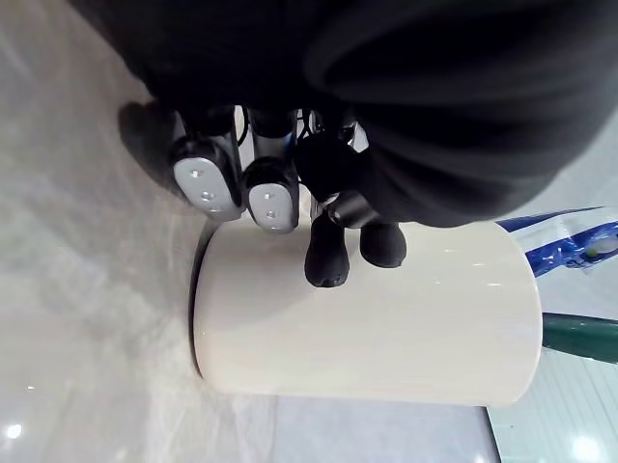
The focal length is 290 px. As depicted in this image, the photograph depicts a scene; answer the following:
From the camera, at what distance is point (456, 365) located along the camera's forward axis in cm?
13.3

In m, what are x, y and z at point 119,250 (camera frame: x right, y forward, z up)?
(-0.057, 0.084, -0.002)

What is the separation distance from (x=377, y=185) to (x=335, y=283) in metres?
0.044

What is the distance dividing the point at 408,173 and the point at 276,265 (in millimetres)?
85

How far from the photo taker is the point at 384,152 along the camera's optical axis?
0.211 ft

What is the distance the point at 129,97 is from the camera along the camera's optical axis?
0.285 feet

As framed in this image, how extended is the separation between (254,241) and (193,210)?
31 millimetres

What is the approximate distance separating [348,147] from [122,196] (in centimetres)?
6.8

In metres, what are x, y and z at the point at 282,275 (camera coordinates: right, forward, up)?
(-0.016, 0.135, -0.015)

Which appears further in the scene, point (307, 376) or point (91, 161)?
point (307, 376)

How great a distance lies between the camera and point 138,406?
94mm

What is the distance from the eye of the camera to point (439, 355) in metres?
0.132

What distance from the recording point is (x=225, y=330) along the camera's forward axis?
133 millimetres

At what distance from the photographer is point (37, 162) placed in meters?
0.059

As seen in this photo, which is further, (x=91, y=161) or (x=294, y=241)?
(x=294, y=241)

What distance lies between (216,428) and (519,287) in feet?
0.560

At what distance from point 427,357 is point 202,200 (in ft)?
0.380

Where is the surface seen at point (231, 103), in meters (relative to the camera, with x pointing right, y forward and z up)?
(-0.022, 0.077, 0.037)

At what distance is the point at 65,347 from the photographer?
6.6 cm

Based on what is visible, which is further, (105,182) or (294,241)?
(294,241)

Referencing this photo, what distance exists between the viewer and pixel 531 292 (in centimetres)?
13.4
